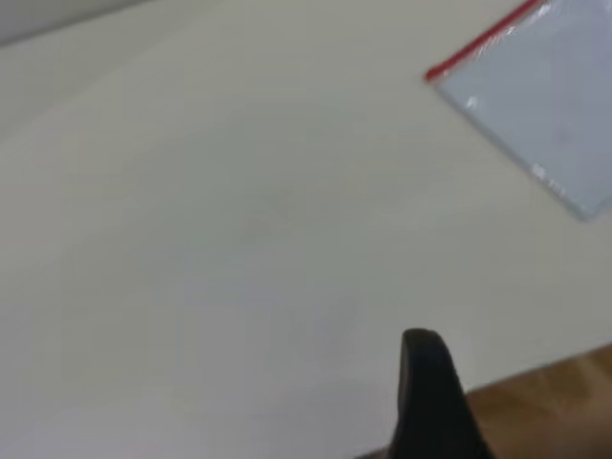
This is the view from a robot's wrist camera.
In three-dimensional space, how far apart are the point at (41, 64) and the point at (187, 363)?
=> I get 421 millimetres.
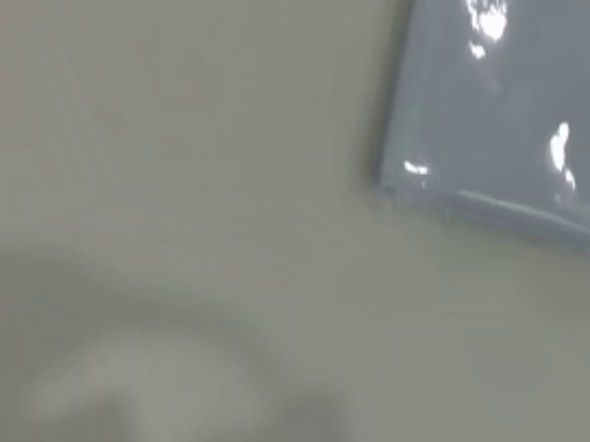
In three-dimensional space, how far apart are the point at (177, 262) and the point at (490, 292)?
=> I get 81 millimetres.
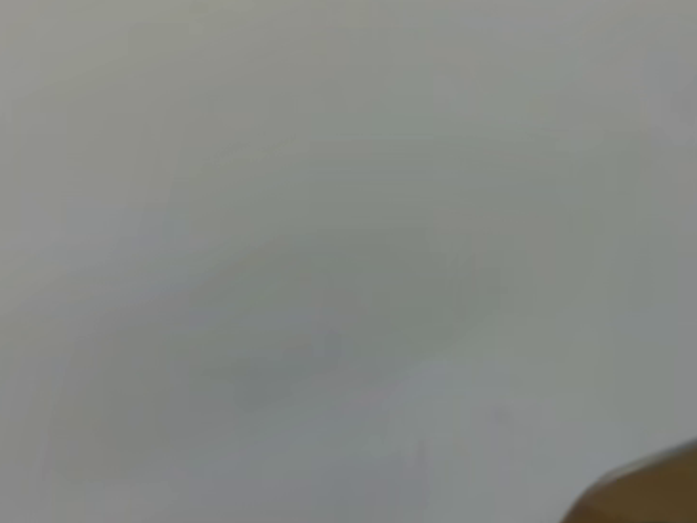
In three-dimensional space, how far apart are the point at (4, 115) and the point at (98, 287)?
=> I get 91 millimetres.
